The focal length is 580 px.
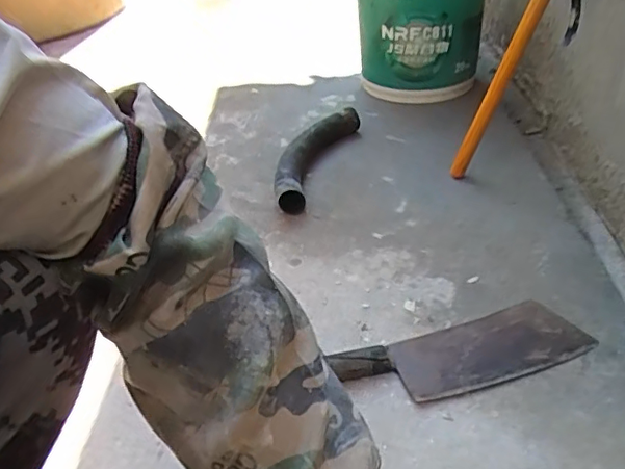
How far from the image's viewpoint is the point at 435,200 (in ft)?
3.205

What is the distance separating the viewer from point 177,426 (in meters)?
0.348

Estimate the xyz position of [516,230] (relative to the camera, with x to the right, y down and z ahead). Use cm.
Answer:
(30.8, -0.6, 88.2)

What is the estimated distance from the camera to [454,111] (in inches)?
47.95

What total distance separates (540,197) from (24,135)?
891mm

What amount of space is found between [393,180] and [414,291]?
0.298 metres

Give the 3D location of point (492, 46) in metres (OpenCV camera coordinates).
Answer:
(0.451, -0.471, 1.457)

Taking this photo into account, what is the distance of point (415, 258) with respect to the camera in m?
0.853

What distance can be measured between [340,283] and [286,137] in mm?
470

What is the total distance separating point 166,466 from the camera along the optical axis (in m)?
0.614

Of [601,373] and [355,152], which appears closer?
[601,373]

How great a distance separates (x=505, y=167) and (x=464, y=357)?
0.513 meters

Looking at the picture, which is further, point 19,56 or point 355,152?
point 355,152

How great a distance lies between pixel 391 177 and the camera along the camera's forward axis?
1047 mm

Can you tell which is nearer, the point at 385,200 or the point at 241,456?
the point at 241,456

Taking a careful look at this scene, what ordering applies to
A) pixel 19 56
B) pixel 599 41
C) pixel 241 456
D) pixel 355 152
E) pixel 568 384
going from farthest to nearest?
pixel 355 152, pixel 599 41, pixel 568 384, pixel 241 456, pixel 19 56

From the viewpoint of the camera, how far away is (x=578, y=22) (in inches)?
35.51

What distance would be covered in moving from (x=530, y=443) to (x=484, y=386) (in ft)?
0.261

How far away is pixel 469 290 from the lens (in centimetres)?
79.7

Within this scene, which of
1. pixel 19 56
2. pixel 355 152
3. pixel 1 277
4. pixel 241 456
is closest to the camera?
pixel 19 56

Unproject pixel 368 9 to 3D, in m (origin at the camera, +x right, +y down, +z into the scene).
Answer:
(0.112, -0.447, 1.157)

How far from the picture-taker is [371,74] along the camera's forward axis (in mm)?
1285

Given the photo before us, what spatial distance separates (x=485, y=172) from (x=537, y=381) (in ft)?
1.675
